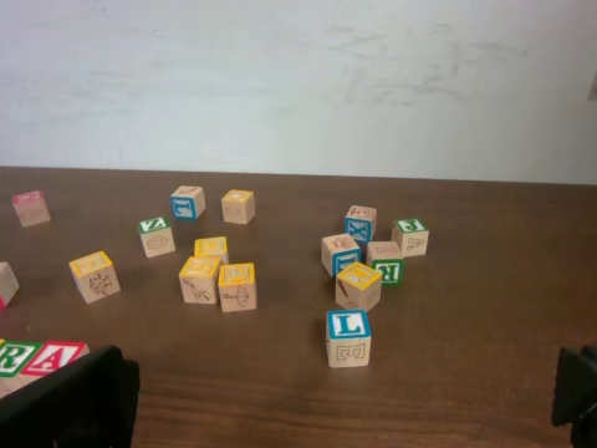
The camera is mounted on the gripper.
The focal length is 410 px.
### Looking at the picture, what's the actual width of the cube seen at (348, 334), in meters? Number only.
0.033

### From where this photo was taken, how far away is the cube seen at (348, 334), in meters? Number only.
0.294

